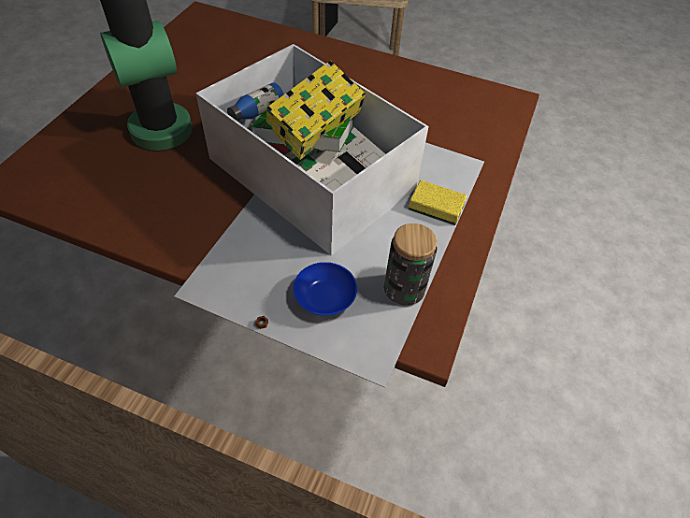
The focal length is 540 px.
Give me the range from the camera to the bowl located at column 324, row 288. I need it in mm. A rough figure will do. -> 1004
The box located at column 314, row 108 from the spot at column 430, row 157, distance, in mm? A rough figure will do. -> 334
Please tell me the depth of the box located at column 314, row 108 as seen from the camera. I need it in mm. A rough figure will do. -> 1028
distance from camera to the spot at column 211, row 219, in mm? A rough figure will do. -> 1104
